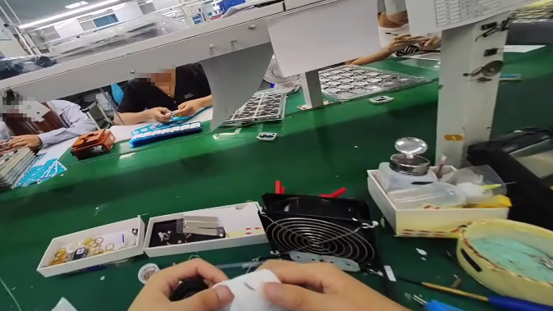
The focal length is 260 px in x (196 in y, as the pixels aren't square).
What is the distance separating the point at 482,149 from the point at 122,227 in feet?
1.792

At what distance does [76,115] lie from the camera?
40.69 inches

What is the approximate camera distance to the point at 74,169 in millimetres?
923

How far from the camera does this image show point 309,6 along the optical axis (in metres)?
0.308

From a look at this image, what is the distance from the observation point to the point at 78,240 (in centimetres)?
43.4

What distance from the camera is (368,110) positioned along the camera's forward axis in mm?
912

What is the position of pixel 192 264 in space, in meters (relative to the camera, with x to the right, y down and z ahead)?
(-0.091, 0.154, 0.298)

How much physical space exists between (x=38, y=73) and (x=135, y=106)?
0.861 metres

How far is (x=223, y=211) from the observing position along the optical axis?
0.489m

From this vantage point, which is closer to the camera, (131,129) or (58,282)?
(58,282)

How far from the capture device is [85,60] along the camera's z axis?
0.813 ft

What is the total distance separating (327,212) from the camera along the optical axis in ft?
1.250

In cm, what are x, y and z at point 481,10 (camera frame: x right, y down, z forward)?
(21.9, -21.8, 34.7)

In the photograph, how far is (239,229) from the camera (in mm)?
477

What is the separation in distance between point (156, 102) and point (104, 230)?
813mm

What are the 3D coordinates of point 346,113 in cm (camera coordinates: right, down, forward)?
(20.7, -17.9, 91.8)

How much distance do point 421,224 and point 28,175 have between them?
3.467 ft

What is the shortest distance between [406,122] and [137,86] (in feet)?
3.167

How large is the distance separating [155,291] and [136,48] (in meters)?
0.354

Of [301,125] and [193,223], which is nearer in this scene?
[193,223]
